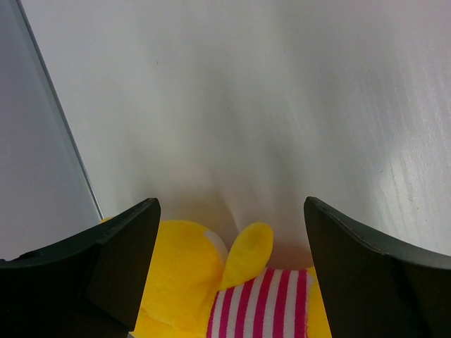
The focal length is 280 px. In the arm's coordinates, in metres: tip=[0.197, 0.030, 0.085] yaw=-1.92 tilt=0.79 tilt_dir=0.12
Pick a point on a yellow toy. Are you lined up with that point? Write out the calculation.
Yellow toy: at (204, 291)
Going straight down, the gripper lands at: (270, 178)
Offset right in the image ~ -0.025 m
Offset up in the image ~ -0.066 m
Image right, in the arm's axes = (cos(yaw), sin(yaw)) = (cos(-1.92), sin(-1.92)) = (-0.342, -0.940)
Image up, in the arm's axes = (-sin(yaw), cos(yaw)) = (0.940, -0.342)
Move = offset right * image right + offset up * image up = -0.025 * (-0.342, -0.940) + (-0.066) * (0.940, -0.342) = (-0.053, 0.046) m
New position = tip + move = (0.197, 0.030) + (-0.053, 0.046) = (0.144, 0.076) m
Distance to move = sqrt((-0.053)**2 + 0.046**2) = 0.070 m
Lined up (within 0.02 m)? 0.070 >= 0.02, so no
